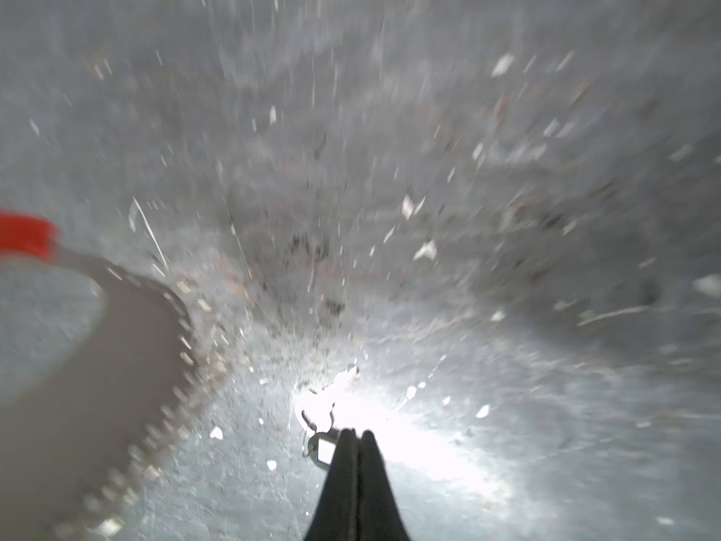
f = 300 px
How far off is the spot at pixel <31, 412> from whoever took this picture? 13.2 in.
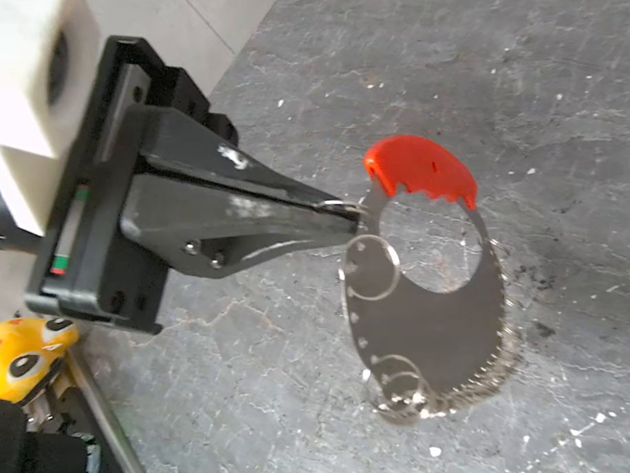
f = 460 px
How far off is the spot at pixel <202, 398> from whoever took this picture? 18.4 in.
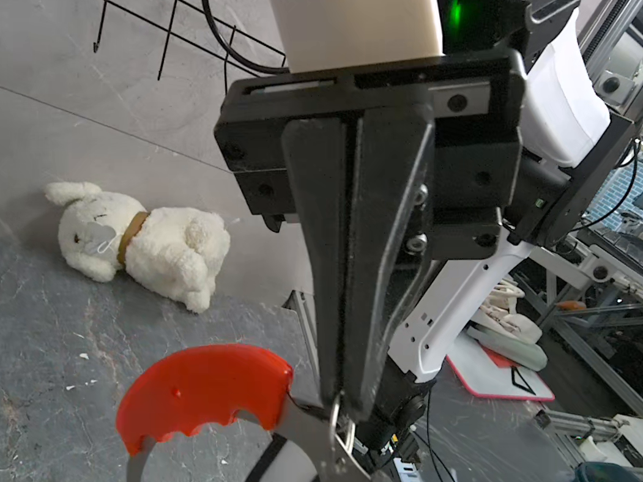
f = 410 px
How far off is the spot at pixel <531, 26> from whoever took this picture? 7.8 in.
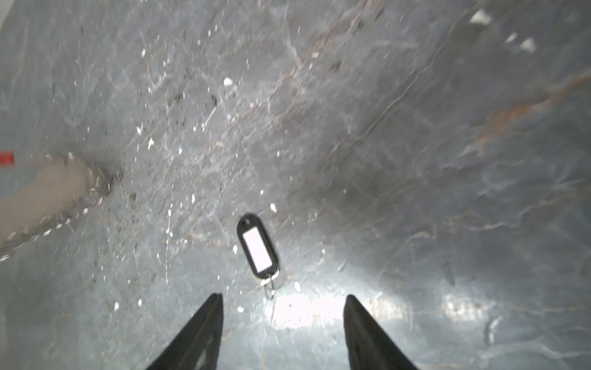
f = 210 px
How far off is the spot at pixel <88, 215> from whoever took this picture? 11.0 in.
